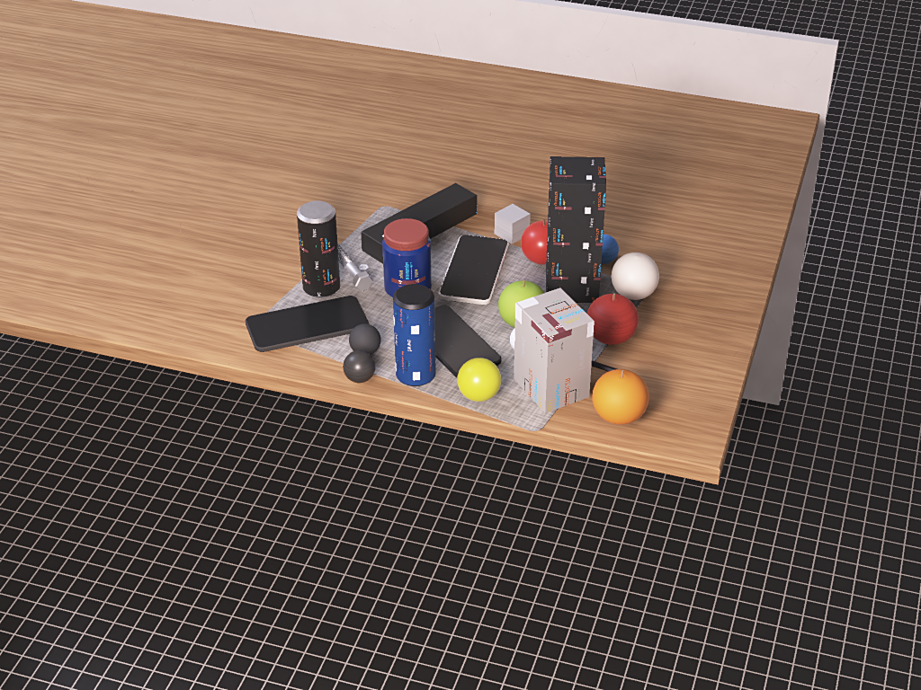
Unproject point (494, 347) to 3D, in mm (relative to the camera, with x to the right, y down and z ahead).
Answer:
(46, 3, 2131)

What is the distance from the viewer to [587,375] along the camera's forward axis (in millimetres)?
2022

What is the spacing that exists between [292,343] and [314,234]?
152 mm

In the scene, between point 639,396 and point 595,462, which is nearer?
point 639,396

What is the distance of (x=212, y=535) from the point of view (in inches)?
108.10

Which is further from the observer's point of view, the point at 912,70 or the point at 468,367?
the point at 912,70

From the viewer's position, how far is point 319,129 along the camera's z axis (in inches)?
101.62

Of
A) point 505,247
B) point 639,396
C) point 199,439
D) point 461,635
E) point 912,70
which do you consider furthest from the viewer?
point 912,70

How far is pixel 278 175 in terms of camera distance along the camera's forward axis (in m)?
2.47

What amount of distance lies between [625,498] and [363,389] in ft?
2.91

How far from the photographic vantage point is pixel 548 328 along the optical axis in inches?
77.04

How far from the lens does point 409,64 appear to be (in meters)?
2.75

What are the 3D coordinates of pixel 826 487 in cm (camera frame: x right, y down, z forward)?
(65.8, 25.6, 283.4)

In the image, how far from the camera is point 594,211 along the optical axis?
6.926 ft

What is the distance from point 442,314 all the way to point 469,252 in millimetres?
153

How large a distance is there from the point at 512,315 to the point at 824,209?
161.6cm

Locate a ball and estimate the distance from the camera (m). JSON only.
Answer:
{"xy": [478, 379], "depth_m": 2.004}

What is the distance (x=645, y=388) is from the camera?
198.4cm
